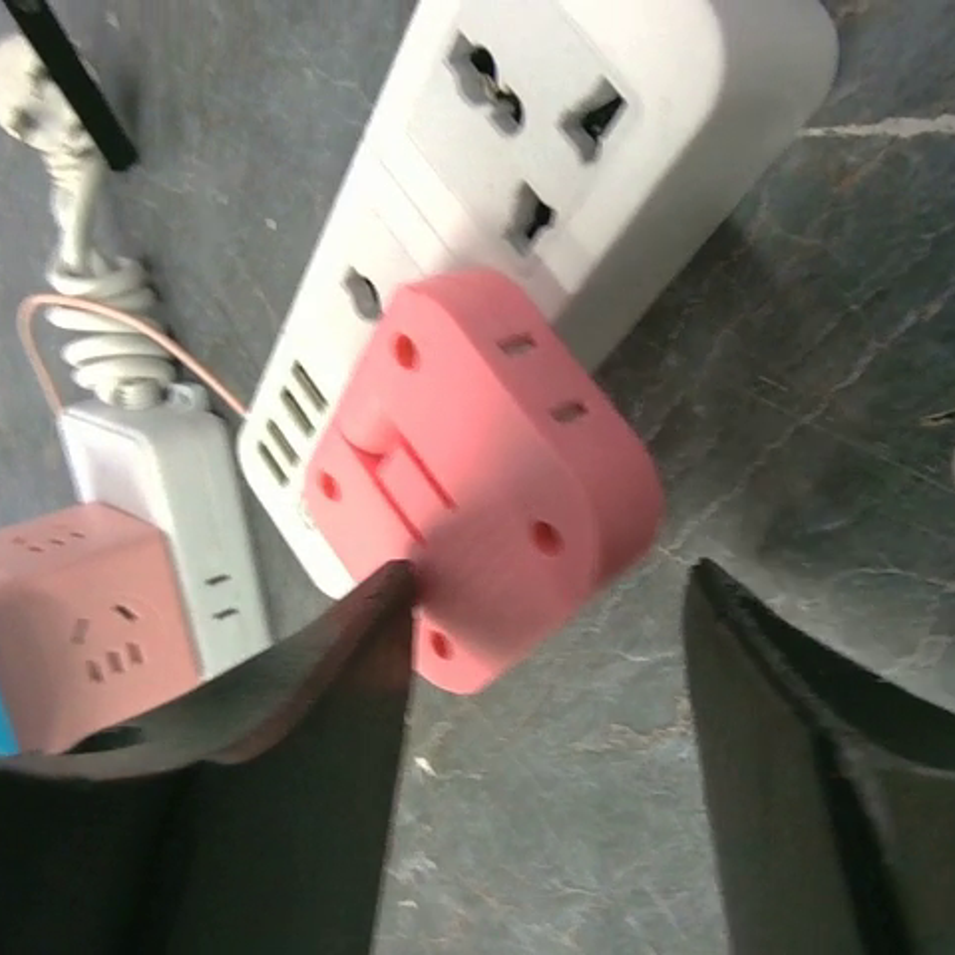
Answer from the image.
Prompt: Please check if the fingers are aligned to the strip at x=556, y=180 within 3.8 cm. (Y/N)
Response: N

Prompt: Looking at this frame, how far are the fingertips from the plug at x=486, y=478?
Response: 3 cm

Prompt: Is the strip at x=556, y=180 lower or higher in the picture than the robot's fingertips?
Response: higher

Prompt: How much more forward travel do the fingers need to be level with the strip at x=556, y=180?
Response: 3 cm

